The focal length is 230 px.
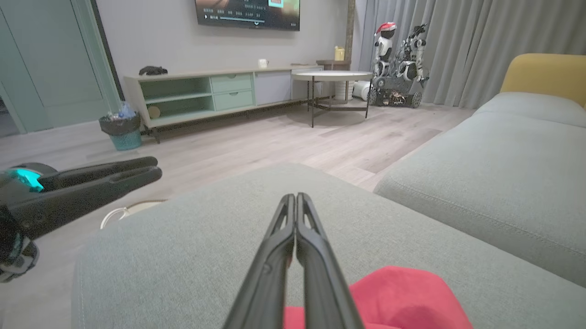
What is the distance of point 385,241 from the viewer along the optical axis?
32.1 centimetres

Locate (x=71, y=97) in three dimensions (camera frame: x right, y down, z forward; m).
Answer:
(-2.185, -0.847, 2.120)

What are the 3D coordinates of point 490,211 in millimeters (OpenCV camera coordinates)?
(400, 59, 446)

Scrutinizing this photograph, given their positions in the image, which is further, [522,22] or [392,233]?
[522,22]

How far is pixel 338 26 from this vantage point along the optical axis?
312.8cm

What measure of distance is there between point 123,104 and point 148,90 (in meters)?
0.247

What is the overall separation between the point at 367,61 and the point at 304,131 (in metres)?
2.488

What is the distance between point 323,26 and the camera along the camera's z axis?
9.703 ft

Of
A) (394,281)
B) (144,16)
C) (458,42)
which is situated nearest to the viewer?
(394,281)

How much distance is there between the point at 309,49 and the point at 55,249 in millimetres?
3148

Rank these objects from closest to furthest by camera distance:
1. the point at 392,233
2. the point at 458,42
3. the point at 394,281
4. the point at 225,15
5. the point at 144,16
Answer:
the point at 394,281 → the point at 392,233 → the point at 144,16 → the point at 225,15 → the point at 458,42

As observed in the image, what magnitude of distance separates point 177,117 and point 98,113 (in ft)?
3.883

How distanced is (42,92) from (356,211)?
9.996 ft

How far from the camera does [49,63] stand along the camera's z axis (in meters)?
1.913

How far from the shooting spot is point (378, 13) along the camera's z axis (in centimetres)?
333.8

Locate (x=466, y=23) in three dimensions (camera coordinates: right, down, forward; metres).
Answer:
(2.158, -1.996, 2.687)

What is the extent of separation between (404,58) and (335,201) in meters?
3.391

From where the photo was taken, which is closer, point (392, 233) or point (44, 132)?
point (392, 233)

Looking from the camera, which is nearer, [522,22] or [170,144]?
[170,144]

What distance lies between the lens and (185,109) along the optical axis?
2064 mm

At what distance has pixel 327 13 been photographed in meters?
2.915

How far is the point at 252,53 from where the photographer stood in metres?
2.476

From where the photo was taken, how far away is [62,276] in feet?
2.359
